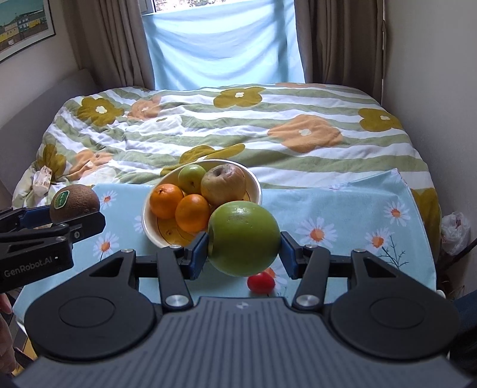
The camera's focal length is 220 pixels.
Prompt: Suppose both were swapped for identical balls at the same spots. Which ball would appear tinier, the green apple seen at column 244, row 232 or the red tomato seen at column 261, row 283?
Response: the red tomato

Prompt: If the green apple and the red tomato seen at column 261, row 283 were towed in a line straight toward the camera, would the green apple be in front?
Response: yes

